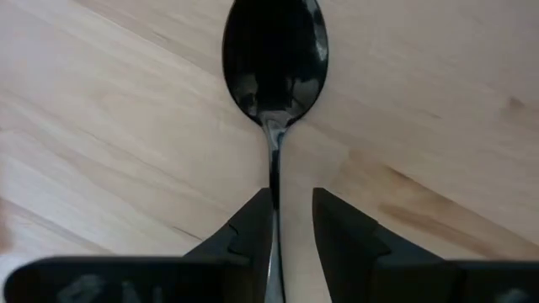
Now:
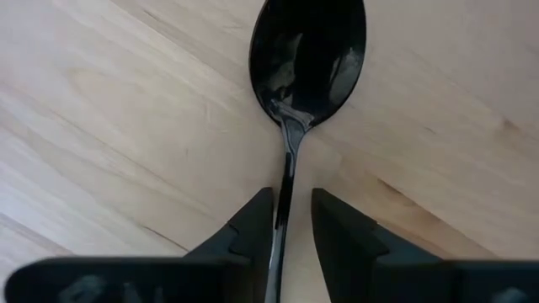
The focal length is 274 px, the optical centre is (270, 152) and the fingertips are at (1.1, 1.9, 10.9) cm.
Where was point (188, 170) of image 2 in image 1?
[203, 171]
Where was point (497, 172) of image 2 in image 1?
[506, 152]
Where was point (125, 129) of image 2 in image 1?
[146, 139]
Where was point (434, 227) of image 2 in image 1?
[448, 210]
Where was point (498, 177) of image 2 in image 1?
[507, 156]
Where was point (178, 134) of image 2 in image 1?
[192, 139]
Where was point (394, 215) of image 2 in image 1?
[404, 200]
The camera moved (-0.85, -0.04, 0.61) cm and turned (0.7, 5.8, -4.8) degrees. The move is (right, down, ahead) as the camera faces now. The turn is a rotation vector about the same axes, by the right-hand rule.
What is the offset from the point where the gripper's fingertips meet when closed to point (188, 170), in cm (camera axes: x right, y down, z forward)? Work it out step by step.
Same point in image 1: (203, 171)
Lens distortion: small
Without the rotation = (203, 171) rotated by (-0.7, -5.8, 4.8) degrees = (171, 168)
Disparity in x = 171 - 188 = -17 px
Pixels from centre = 171 - 270 = -99 px
Depth = (focal length * move right - pixels from centre * move ahead) / disparity = (274 * (-0.85) - (-99) * 0.61) / (-17) = (-232.9 - (-60.39)) / (-17) = -172.51 / (-17) = 10.1 cm
Right of the camera = (x - centre x) * depth / focal length = (188 - 270) * 10.1 / 274 = -3.0 cm
Down from the camera = (y - centre y) * depth / focal length = (170 - 152) * 10.1 / 274 = 0.7 cm
Offset = (right, down, depth) - fingertips = (-3.0, 0.7, 10.1) - (1.1, 1.9, 10.9) = (-4.1, -1.2, -0.8) cm
Would closing now pinch that exact spot? maybe
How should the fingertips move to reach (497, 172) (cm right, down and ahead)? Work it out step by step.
Same point in image 1: (506, 152)
Lens distortion: small
Without the rotation = (506, 152) rotated by (-0.7, -5.8, 4.8) degrees = (461, 172)
Disparity in x = 461 - 497 = -36 px
Pixels from centre = 461 - 270 = 191 px
Depth = (focal length * move right - pixels from centre * move ahead) / disparity = (274 * (-0.85) - 191 * 0.61) / (-36) = (-232.9 - 116.51) / (-36) = -349.41 / (-36) = 9.7 cm
Right of the camera = (x - centre x) * depth / focal length = (497 - 270) * 9.7 / 274 = 8.0 cm
Down from the camera = (y - centre y) * depth / focal length = (172 - 152) * 9.7 / 274 = 0.7 cm
Offset = (right, down, depth) - fingertips = (8.0, 0.7, 9.7) - (1.1, 1.9, 10.9) = (6.9, -1.2, -1.2) cm
Would closing now pinch that exact spot? no
